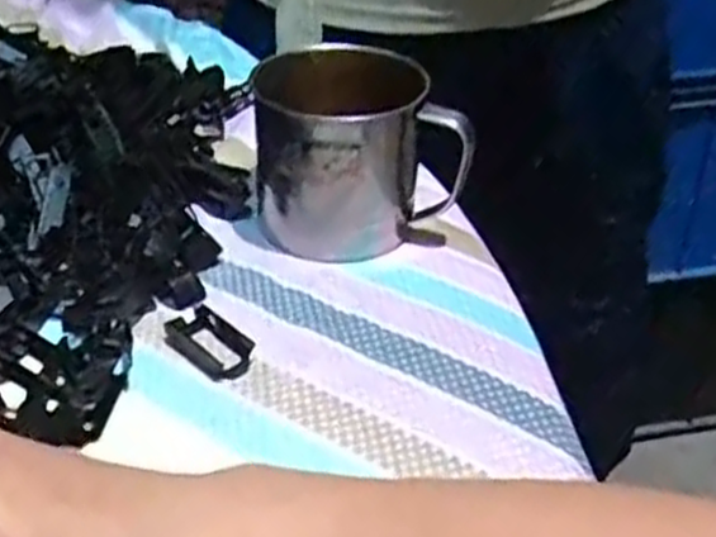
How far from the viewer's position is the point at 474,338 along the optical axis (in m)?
0.46

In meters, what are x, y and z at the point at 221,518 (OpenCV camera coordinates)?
(-0.036, 0.065, 0.244)

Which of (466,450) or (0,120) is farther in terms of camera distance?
(0,120)

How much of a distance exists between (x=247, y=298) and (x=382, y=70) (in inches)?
5.94

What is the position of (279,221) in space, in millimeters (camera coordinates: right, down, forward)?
(-44, -27, 529)

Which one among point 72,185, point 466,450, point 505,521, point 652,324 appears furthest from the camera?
point 652,324

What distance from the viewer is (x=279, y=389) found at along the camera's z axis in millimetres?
425

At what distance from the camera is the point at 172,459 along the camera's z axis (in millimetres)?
396

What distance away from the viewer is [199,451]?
397 millimetres

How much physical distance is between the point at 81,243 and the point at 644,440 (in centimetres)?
132.2

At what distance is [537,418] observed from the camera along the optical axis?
417 mm

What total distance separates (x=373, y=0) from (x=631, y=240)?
0.86 meters

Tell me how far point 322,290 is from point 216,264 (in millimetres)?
65

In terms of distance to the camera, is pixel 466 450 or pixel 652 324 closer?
pixel 466 450

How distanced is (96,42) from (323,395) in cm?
45.2

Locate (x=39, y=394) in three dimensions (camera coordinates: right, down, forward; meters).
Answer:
(-0.137, 0.054, 0.402)

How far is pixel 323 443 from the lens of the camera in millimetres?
400

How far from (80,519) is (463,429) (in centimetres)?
21.4

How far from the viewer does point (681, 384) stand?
159.8 cm

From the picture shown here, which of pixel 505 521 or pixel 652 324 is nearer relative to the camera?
pixel 505 521

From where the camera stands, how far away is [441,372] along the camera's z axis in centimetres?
43.7

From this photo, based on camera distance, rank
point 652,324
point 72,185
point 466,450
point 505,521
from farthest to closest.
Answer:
point 652,324 → point 72,185 → point 466,450 → point 505,521

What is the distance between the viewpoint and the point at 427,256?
525mm
